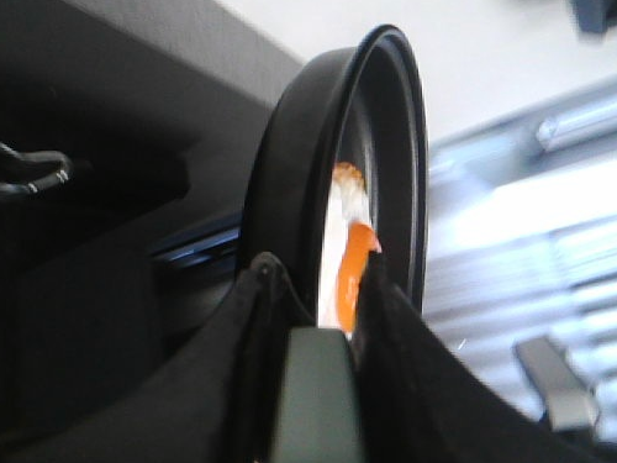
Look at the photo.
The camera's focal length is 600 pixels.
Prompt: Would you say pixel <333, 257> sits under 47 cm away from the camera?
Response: yes

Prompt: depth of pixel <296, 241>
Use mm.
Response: 128 mm

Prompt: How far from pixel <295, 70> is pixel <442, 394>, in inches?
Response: 26.8 in

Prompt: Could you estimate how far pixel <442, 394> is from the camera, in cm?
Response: 7.2 cm

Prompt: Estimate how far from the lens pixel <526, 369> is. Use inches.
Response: 14.7 in

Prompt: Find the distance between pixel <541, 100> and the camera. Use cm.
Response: 108.9 cm

